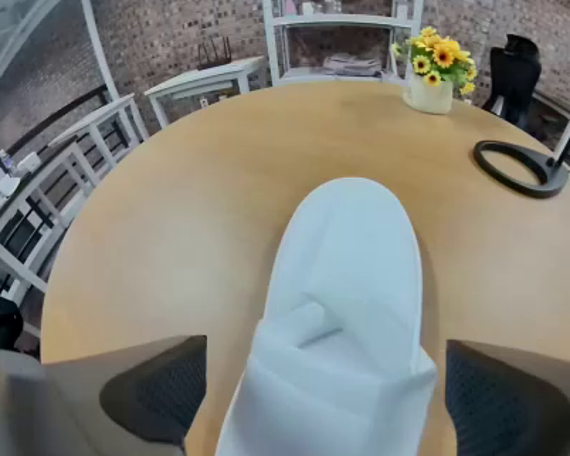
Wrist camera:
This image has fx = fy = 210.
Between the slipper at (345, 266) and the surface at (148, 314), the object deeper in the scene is the surface at (148, 314).
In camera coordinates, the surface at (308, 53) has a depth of 181.2cm.
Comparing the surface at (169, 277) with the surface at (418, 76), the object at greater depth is the surface at (418, 76).
